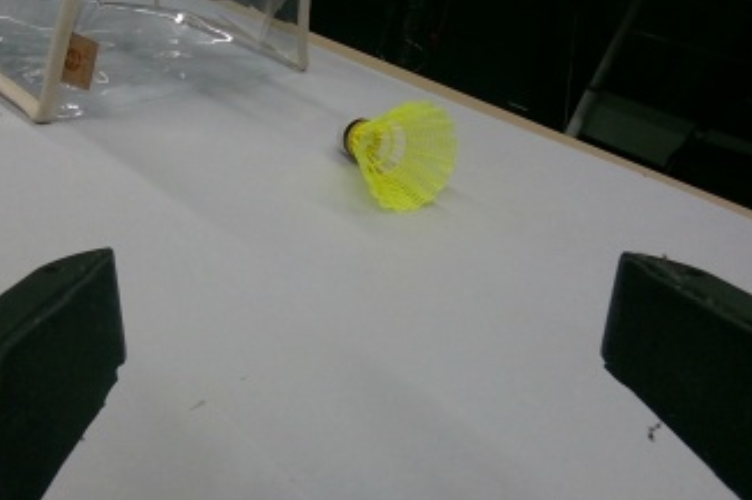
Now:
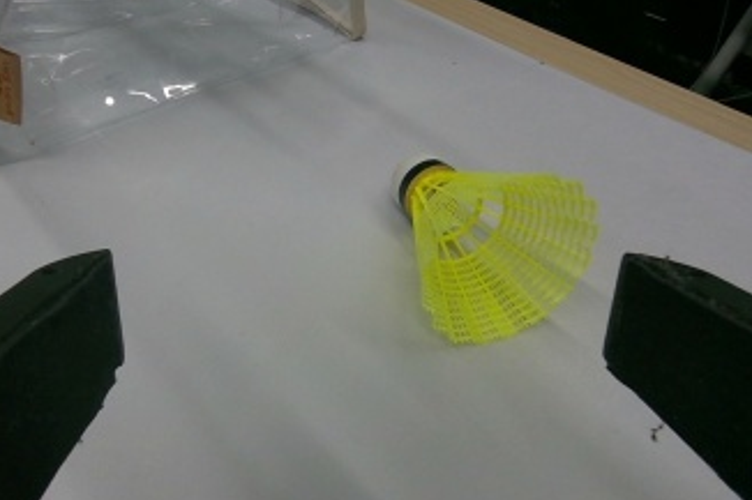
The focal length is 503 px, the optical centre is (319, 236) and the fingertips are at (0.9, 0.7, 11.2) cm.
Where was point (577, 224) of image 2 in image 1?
[447, 140]
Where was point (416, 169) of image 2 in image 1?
[353, 122]
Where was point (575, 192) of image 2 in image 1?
[442, 117]
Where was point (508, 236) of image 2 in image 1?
[410, 159]
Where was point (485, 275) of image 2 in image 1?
[397, 182]
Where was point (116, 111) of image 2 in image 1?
[142, 96]
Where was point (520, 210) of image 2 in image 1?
[415, 141]
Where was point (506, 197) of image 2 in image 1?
[406, 131]
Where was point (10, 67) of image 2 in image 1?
[90, 50]
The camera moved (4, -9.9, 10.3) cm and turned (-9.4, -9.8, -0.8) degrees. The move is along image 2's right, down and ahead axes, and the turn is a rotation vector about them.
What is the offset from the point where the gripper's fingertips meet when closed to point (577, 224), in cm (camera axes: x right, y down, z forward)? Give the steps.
Same point in image 1: (447, 140)
Lens distortion: small
With the camera's turn undone = (447, 140) rotated by (9.4, 9.8, 0.8) degrees = (555, 44)
Disparity in y = 44 - 224 = -180 px
Pixels from centre = 44 - 236 = -192 px
Depth = (focal length * move down - pixels from centre * move ahead) / disparity = (503 * (-9.9) - (-192) * 10.3) / (-180) = (-4979.7 - (-1977.6)) / (-180) = -3002.1 / (-180) = 16.7 cm
Right of the camera = (x - centre x) * depth / focal length = (577 - 319) * 16.7 / 503 = 8.6 cm
Down from the camera = (y - centre y) * depth / focal length = (224 - 236) * 16.7 / 503 = -0.4 cm
From the fingertips = (right, down, depth) - fingertips = (8.6, -0.4, 16.7) - (0.9, 0.7, 11.2) = (7.7, -1.1, 5.5) cm
Between the fingers? no
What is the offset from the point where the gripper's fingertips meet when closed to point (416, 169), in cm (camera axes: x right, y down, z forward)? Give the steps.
Same point in image 1: (353, 122)
Lens distortion: small
With the camera's turn undone = (353, 122) rotated by (9.4, 9.8, 0.8) degrees = (448, 27)
Disparity in y = 27 - 169 = -142 px
Pixels from centre = 27 - 236 = -209 px
Depth = (focal length * move down - pixels from centre * move ahead) / disparity = (503 * (-9.9) - (-209) * 10.3) / (-142) = (-4979.7 - (-2152.7)) / (-142) = -2827 / (-142) = 19.9 cm
Right of the camera = (x - centre x) * depth / focal length = (416 - 319) * 19.9 / 503 = 3.8 cm
Down from the camera = (y - centre y) * depth / focal length = (169 - 236) * 19.9 / 503 = -2.7 cm
From the fingertips = (right, down, depth) - fingertips = (3.8, -2.7, 19.9) - (0.9, 0.7, 11.2) = (2.9, -3.4, 8.7) cm
Between the fingers? no
